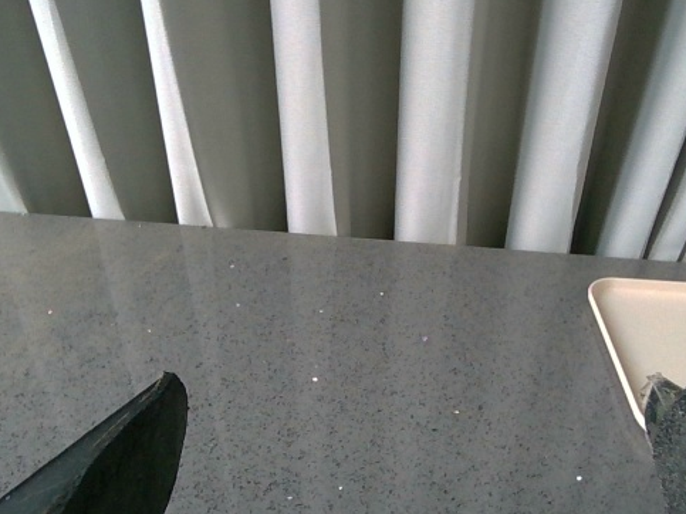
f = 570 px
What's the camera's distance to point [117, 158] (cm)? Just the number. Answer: 68.0
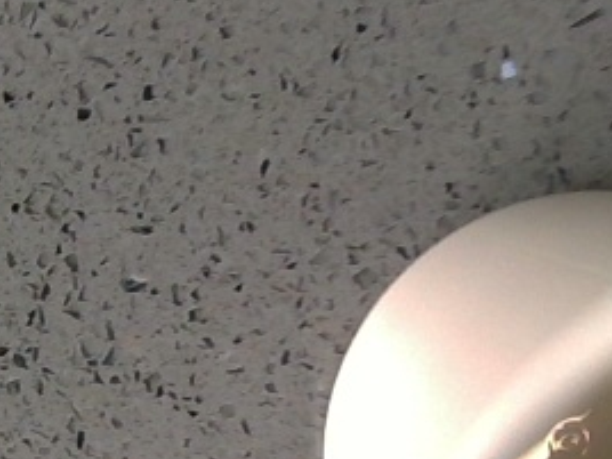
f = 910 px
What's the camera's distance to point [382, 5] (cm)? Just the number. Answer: 16.1
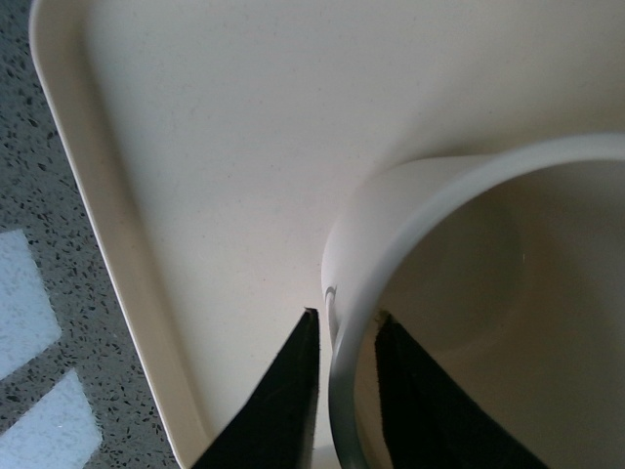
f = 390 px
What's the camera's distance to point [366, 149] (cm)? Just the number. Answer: 15.2
